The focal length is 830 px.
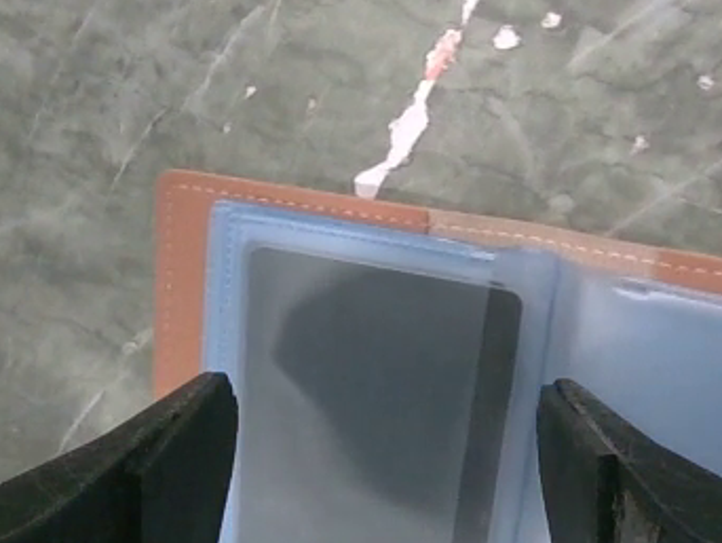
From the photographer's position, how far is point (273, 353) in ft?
0.570

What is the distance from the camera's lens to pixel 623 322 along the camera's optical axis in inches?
5.98

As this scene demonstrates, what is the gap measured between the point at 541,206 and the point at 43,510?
10.1 centimetres

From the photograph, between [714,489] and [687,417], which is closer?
[714,489]

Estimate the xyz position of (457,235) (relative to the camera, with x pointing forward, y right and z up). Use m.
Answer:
(0.161, 0.019, 0.007)

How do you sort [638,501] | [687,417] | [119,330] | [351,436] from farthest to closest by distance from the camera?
[119,330], [351,436], [687,417], [638,501]

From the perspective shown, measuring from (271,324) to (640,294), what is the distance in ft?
0.243

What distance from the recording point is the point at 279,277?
171 millimetres

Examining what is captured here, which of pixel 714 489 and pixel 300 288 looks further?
pixel 300 288

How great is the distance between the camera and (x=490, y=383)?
0.159 metres

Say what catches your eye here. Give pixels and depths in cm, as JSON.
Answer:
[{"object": "dark grey card", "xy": [359, 491], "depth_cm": 17.3}]

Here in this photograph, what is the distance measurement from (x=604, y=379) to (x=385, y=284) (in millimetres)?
46

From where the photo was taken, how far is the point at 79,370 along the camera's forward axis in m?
0.201

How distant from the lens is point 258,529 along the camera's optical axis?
185 mm

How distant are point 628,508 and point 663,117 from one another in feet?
0.269

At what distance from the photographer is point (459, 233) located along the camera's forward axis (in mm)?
161

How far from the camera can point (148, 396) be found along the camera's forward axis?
0.641 ft

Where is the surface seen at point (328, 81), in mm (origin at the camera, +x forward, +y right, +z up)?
(163, -6, 37)
